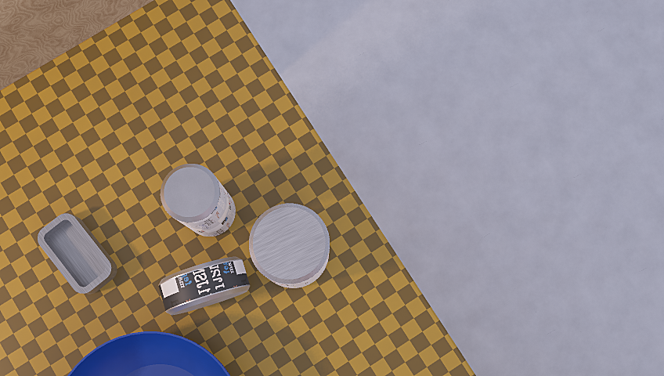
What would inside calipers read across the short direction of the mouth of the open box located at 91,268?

approximately 0.03 metres

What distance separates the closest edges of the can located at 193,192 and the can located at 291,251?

approximately 0.03 metres

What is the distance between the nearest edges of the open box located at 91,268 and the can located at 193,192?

approximately 0.09 metres

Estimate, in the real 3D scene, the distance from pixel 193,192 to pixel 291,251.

approximately 0.10 metres

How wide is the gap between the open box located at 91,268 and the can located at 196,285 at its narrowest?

approximately 0.06 metres

